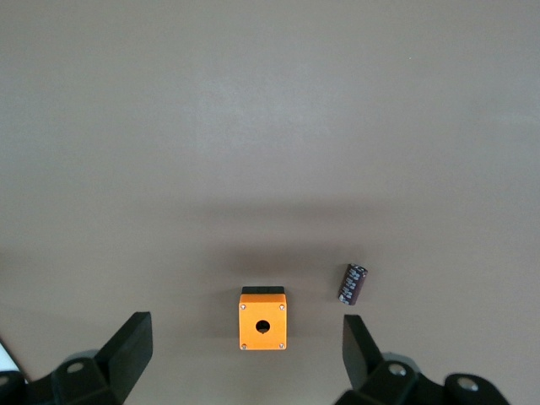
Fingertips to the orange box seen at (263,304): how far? 35 centimetres
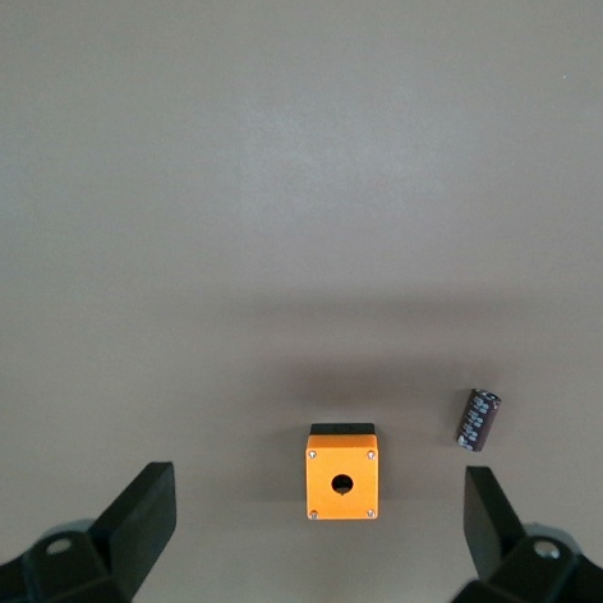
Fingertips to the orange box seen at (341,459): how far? 35 centimetres
